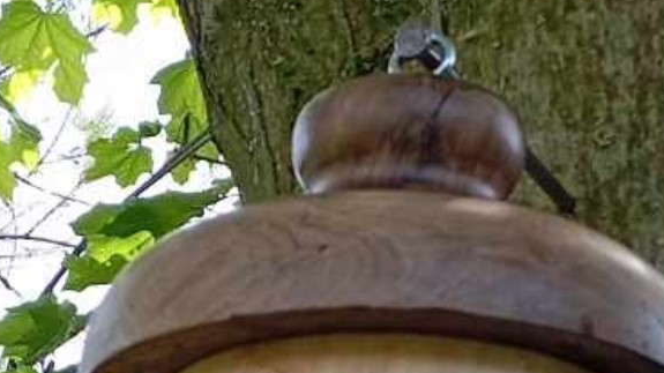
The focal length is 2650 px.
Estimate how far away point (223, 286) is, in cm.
60.3
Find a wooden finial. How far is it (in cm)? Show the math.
Position in the image: (408, 137)
Endpoints: (296, 133), (523, 142)
Size in the image = √((523 - 296)² + (142 - 133)²) = 227 px
Actual size ≈ 5.5 cm
Distance = focal length × actual size / size in the image = 2650 × 5.5 / 227 = 64.2 cm
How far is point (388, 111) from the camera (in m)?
0.636
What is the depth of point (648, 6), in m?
0.824
